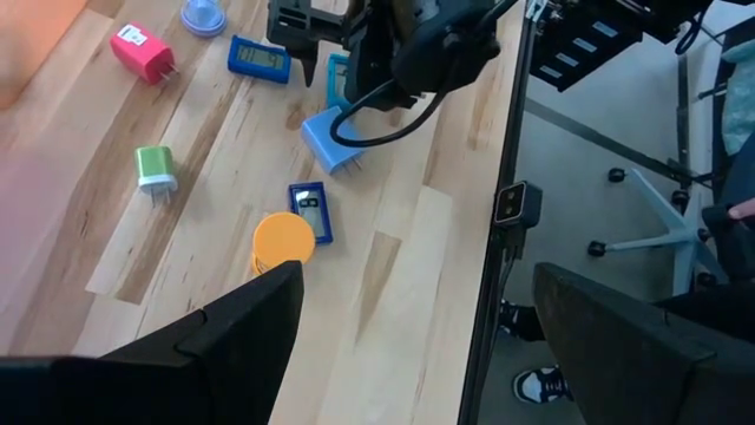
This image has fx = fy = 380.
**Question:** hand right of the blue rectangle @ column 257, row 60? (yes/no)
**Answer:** yes

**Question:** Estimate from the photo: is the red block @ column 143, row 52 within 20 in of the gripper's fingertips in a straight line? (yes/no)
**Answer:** yes

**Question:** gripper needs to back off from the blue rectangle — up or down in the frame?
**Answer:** down

